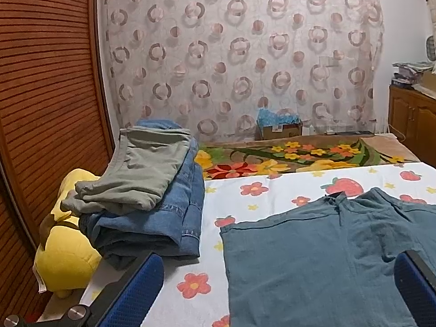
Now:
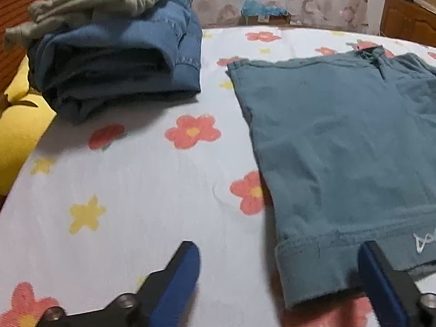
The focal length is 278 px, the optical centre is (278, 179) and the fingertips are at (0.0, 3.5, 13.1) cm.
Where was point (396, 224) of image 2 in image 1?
out of view
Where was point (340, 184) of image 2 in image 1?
[274, 325]
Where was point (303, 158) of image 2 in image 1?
[251, 310]
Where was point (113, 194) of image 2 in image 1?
[147, 321]
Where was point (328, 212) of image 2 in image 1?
out of view
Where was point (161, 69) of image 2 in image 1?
[172, 243]
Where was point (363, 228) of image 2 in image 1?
out of view
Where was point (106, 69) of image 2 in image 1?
[136, 240]
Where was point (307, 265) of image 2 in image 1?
out of view
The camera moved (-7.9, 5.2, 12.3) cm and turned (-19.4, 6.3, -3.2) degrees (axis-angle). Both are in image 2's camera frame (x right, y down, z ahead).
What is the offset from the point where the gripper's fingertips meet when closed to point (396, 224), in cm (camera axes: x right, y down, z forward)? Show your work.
In image 1: out of view, so can't triangulate
Depth ≈ 14.6 cm
Right of the camera ≈ 6.7 cm
Down from the camera ≈ 2.6 cm
Offset = (right, down, depth) - fingertips = (6.7, 2.6, 14.6) - (0.0, 3.5, 13.1) = (6.7, -0.9, 1.5) cm
Between the fingers? no
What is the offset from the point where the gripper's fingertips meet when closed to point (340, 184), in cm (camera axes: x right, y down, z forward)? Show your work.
In image 1: (274, 325)
Lens distortion: large, but it has little effect on this depth
Without the rotation = (274, 325) rotated by (19.4, -6.3, 3.2) degrees = (240, 219)
Parallax in x = 240 - 340 = -100 px
Pixels from centre = 240 - 278 = -38 px
Depth = (focal length · move right - pixels from centre · move ahead) / parallax = (278 · (-7.9) - (-38) · 12.3) / (-100) = (-2196.2 - (-467.4)) / (-100) = -1728.8 / (-100) = 17.3 cm
Right of the camera = (x - centre x) · depth / focal length = (340 - 278) · 17.3 / 278 = 3.9 cm
Down from the camera = (y - centre y) · depth / focal length = (184 - 179) · 17.3 / 278 = 0.3 cm
Offset = (right, down, depth) - fingertips = (3.9, 0.3, 17.3) - (0.0, 3.5, 13.1) = (3.9, -3.2, 4.2) cm
Between the fingers? no
